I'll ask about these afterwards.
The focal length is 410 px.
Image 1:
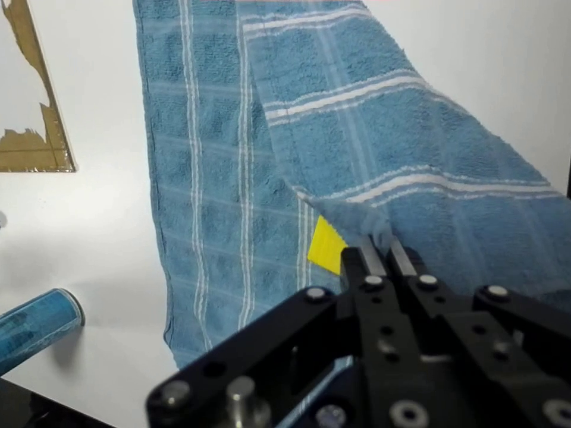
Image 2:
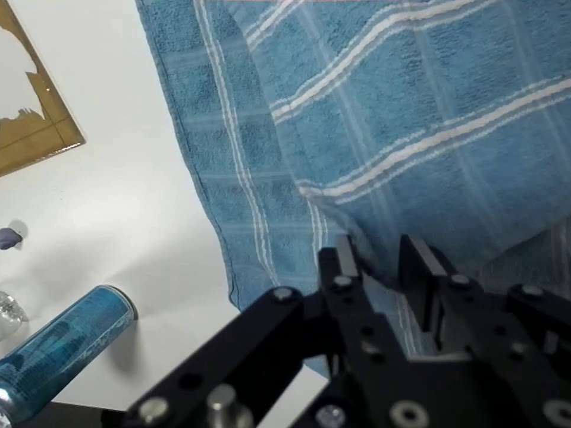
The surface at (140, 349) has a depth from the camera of 55.8 centimetres.
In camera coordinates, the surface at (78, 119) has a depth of 40.5 centimetres.
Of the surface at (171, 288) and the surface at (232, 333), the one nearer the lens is the surface at (232, 333).
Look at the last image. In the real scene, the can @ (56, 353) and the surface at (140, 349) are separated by 13.5 centimetres, point to point.
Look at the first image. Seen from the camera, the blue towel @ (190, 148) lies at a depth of 38.2 centimetres.
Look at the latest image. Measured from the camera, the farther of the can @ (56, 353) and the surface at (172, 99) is the can @ (56, 353).
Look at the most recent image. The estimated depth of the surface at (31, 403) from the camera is 40.8 centimetres.
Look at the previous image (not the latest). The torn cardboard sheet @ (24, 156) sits 51.0 centimetres from the camera.
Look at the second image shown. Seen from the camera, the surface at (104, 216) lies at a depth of 45.8 centimetres.
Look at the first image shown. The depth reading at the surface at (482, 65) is 24.6 centimetres.
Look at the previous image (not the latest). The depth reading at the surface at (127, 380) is 57.4 centimetres.
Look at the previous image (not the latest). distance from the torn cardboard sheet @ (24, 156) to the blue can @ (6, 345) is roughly 22.9 centimetres
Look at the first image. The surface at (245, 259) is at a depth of 38.8 centimetres.
